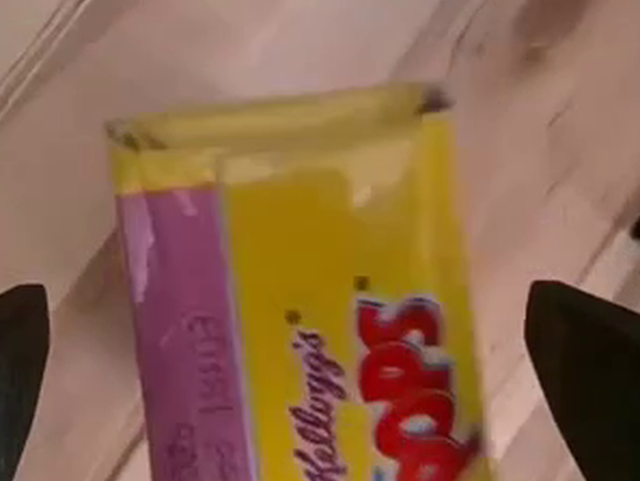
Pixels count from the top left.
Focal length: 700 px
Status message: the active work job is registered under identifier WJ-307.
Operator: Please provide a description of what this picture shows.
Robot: The picture shows a yellow and purple Kellogg's cereal box on a light wooden surface, with a dark gripper finger visible at each side.
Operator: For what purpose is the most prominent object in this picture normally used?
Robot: It is normally used to package and store breakfast cereal.
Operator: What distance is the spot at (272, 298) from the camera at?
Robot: approximately 77 mm
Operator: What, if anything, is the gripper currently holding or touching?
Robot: Nothing
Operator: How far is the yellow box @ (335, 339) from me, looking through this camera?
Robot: approximately 79 mm
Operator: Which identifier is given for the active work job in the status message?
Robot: WJ-307
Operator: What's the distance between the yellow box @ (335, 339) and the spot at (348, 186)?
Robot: approximately 17 mm
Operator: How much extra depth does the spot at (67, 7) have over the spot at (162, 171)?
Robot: approximately 112 mm
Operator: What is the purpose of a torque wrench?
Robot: A torque wrench is used to tighten fasteners to a specified torque.
